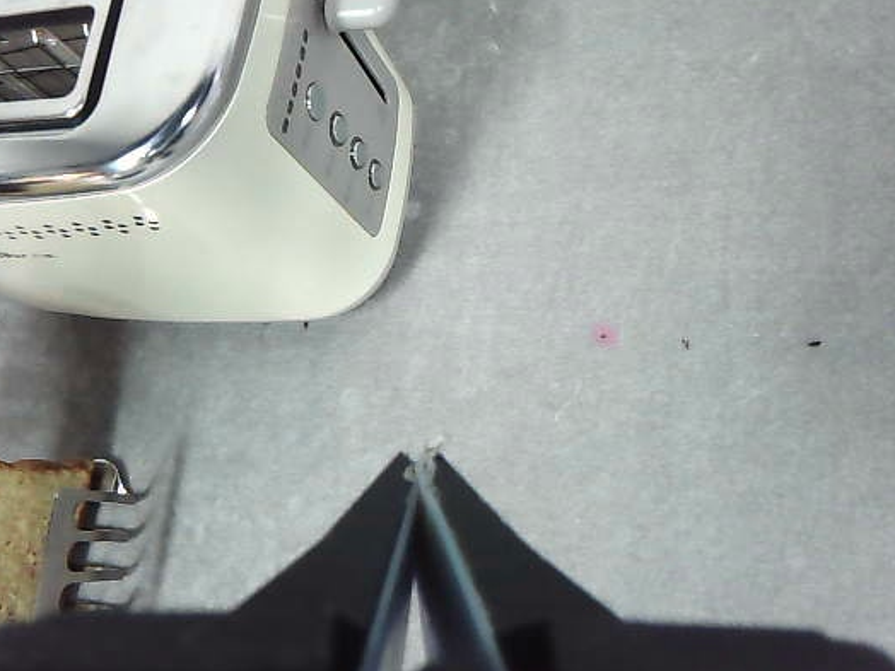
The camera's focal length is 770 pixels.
If the grey button at [359, 156] were turned to face away from the toaster at [128, 125], which way would it face in the image, left or right? Answer: right
From the camera's angle, does the toaster at [128, 125] head right if it's pushed away from the grey button at [359, 156]? Answer: no
